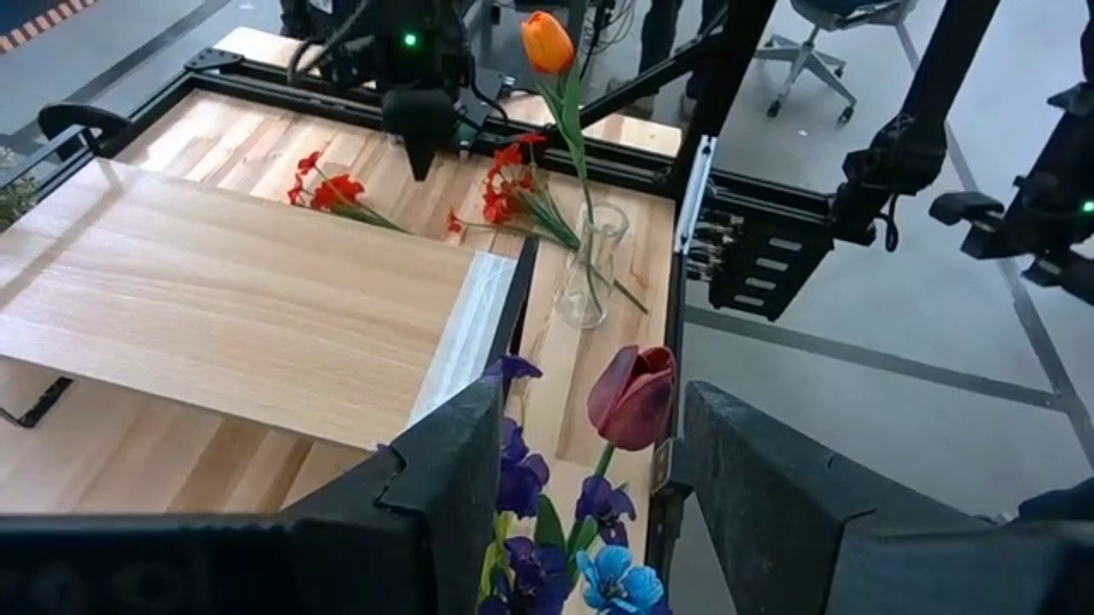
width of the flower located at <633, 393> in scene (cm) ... 3.7
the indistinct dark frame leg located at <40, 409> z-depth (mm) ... 491
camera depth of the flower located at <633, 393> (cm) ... 22.6
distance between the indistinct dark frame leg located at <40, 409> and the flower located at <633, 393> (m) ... 0.561
